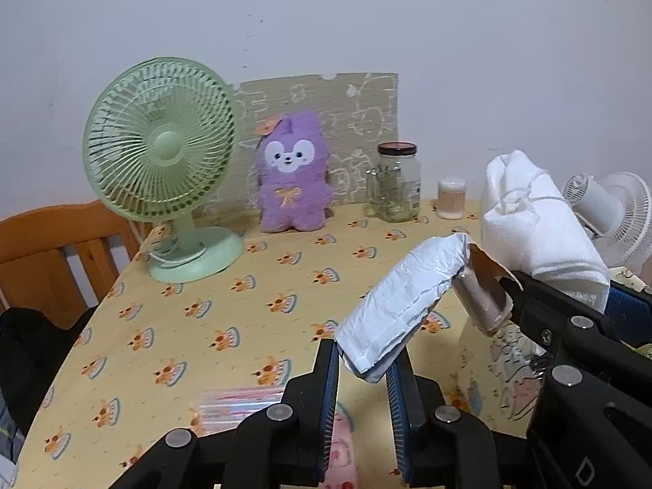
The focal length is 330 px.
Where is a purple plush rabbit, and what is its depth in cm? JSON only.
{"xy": [296, 195], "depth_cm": 55.5}
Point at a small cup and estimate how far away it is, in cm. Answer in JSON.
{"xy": [452, 189], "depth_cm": 58.8}
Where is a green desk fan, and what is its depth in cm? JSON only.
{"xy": [159, 136], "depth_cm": 31.4}
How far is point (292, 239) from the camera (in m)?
0.56
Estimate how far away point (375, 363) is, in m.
0.10
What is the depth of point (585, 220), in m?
0.64
